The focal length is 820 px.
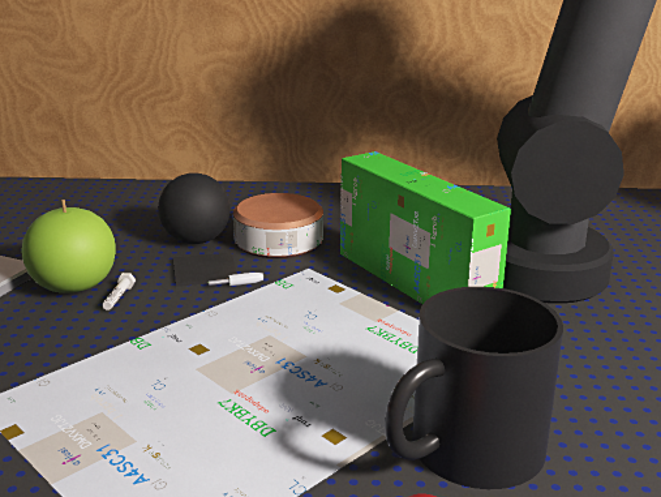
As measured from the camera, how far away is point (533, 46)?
0.933 meters

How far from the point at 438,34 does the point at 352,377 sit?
505 mm

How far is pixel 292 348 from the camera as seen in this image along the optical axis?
603 millimetres

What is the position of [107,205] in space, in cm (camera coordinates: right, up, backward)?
(-23.5, 4.5, -86.2)

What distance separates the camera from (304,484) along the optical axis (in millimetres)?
469

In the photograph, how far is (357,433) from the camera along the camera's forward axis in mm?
512

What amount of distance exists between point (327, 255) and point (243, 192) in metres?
0.188

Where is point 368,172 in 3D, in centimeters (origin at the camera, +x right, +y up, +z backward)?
(3.2, 6.4, -68.7)

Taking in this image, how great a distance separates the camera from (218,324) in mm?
635

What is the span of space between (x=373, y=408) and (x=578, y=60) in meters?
0.303

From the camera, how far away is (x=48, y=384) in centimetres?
55.9

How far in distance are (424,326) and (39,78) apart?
27.17 inches

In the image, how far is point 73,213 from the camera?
66.2cm

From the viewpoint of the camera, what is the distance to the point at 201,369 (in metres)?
0.576

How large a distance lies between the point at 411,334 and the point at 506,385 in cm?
18.8

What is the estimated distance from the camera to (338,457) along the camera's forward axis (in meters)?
0.491

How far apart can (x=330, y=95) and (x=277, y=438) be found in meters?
0.547

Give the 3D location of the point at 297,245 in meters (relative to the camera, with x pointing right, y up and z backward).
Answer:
(-0.030, 0.002, -0.741)
